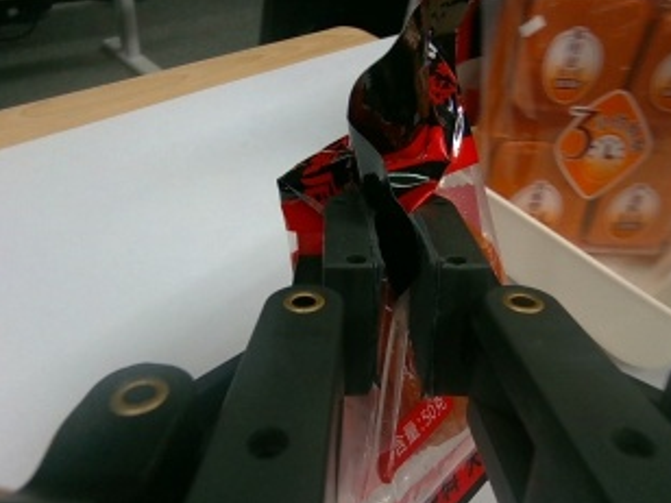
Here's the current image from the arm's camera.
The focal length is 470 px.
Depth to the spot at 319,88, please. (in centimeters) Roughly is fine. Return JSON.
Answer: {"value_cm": 42}
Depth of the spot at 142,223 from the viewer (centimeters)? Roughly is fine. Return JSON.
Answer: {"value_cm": 27}
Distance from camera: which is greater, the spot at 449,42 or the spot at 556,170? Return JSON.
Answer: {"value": "spot at 556,170"}
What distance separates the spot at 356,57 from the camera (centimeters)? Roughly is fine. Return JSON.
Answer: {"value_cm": 49}
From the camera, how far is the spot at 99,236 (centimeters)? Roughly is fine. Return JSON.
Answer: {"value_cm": 26}
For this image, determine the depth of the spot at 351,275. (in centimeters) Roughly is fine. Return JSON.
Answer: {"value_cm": 8}
